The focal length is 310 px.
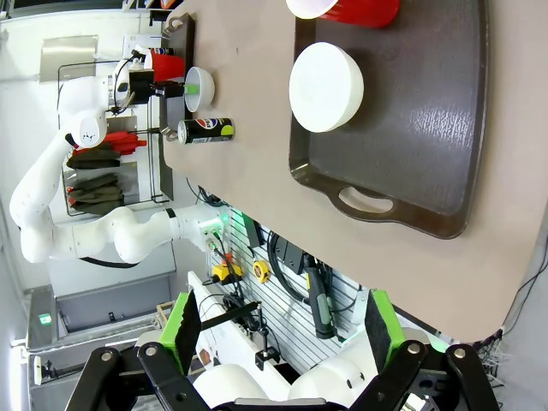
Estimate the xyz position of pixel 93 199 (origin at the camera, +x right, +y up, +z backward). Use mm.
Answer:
(-2497, 175, -3785)

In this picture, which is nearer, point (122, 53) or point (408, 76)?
point (408, 76)

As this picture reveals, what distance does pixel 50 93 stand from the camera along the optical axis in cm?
309.1

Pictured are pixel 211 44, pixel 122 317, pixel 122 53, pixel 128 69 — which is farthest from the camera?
pixel 122 317

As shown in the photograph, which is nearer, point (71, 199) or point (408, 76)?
point (408, 76)

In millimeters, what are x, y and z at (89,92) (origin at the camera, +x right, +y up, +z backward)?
(-412, 265, -570)

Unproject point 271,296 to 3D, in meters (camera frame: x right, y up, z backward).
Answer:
(-0.011, -0.265, -0.944)

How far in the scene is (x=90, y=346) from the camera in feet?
10.940

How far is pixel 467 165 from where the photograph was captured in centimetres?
27.6

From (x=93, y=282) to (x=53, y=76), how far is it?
316.4cm

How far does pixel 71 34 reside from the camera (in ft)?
9.703

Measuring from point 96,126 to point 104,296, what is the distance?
4.887 m

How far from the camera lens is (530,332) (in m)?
0.905

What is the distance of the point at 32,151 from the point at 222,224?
3.805 meters

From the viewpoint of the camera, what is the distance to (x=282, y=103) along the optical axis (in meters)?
0.509

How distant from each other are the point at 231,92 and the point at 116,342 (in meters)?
4.326

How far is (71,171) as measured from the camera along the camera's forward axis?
362.0 centimetres

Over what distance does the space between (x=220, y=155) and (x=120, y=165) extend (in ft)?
12.988

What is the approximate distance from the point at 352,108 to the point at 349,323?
510 millimetres

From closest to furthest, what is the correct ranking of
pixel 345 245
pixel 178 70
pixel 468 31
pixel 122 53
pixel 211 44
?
pixel 468 31 → pixel 345 245 → pixel 211 44 → pixel 178 70 → pixel 122 53

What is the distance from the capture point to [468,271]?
292 millimetres

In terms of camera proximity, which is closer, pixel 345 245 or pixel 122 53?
pixel 345 245

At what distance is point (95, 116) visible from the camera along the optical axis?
0.585 meters
